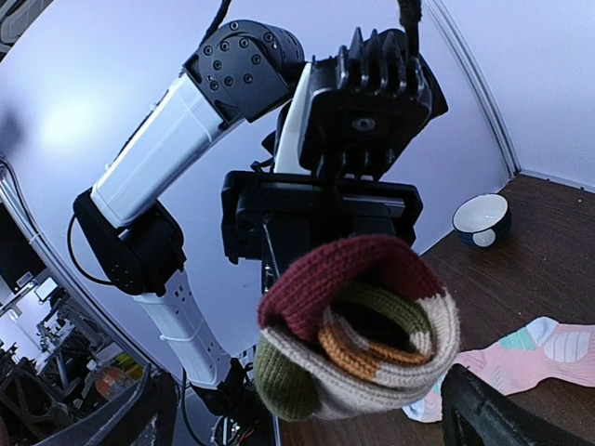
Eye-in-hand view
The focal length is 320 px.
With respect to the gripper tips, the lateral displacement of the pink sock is 295 millimetres to the right.
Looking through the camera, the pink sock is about 277 millimetres away.
